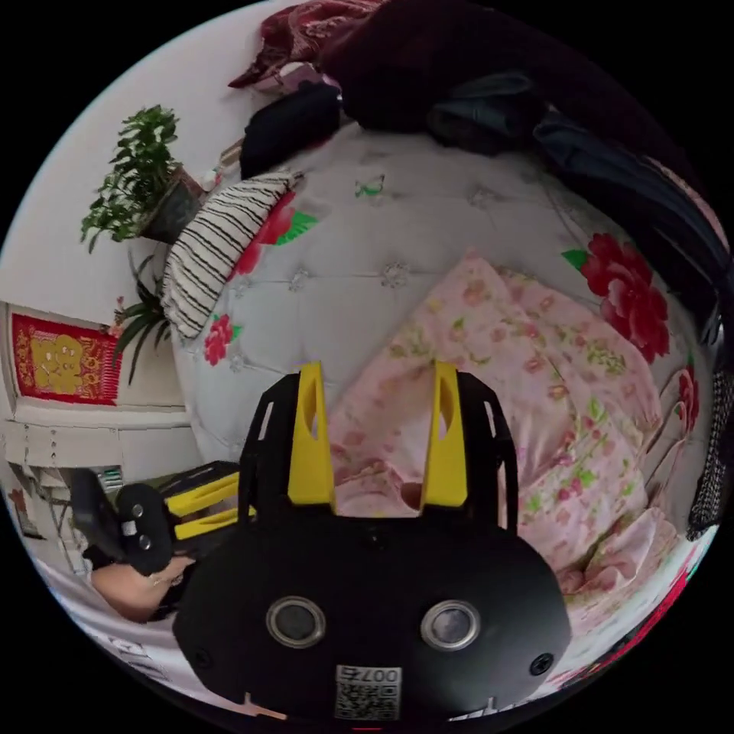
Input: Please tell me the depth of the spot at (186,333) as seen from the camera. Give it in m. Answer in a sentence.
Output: The distance from the camera to the spot at (186,333) is 0.280 metres.
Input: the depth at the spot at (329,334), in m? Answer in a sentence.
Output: The camera is separated from the spot at (329,334) by 0.205 metres.
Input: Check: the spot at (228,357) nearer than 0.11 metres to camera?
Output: no
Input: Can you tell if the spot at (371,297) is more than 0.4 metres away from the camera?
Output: no
